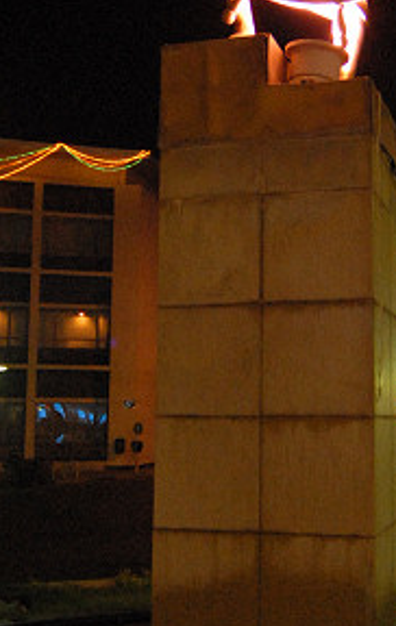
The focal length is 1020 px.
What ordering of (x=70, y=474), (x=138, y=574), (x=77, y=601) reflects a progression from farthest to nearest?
(x=70, y=474) → (x=138, y=574) → (x=77, y=601)

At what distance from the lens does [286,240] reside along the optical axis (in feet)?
19.3

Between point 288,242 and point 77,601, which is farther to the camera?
point 77,601

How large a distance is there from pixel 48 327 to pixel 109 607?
38.8 meters

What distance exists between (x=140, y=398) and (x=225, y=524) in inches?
1712

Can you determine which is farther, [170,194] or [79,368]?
[79,368]

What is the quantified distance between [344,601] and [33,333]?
143 feet

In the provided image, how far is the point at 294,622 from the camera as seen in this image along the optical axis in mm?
5722

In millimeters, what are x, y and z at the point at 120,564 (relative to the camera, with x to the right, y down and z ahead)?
(-1305, 4300, 18213)

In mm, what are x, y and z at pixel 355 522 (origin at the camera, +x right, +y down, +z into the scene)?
(867, 1145, 5654)

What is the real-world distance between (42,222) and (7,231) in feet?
5.57

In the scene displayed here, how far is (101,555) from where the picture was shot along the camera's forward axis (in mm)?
19444

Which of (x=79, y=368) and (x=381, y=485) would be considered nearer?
(x=381, y=485)

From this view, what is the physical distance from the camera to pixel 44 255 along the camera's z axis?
1958 inches

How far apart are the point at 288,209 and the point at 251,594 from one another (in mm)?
2172

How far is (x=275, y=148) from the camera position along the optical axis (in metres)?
5.93

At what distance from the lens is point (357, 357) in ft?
18.7

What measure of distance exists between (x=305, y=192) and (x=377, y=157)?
18.5 inches

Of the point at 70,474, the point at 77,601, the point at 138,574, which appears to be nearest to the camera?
the point at 77,601

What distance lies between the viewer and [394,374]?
647 cm

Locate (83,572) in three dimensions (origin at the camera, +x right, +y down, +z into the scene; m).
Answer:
(-1.81, 4.15, 17.08)

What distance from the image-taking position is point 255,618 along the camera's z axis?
19.0 feet

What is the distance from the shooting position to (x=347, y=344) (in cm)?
572
